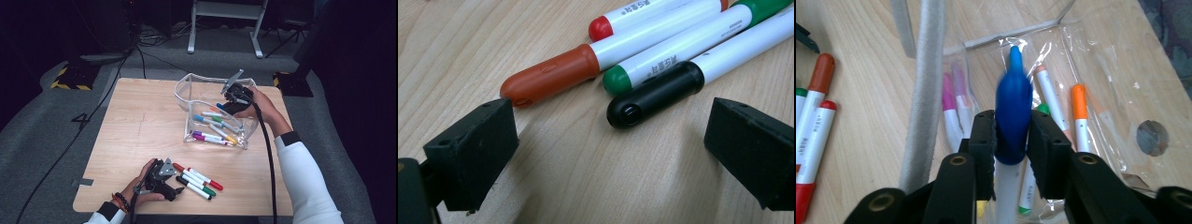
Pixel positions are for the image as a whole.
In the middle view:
What's the real length of the black-capped marker at (657, 93), longest dimension?
[A] 48 millimetres
[B] 178 millimetres
[C] 92 millimetres
[D] 344 millimetres
Answer:
A
Does the black-capped marker at (657, 93) measure less than 30 millimetres from side to side?
[A] Yes
[B] No
Answer:
A
I'd like to know the distance between the green-capped marker at (679, 58) and the black-capped marker at (657, 93). Report lengths in mm.
Answer:
27 millimetres
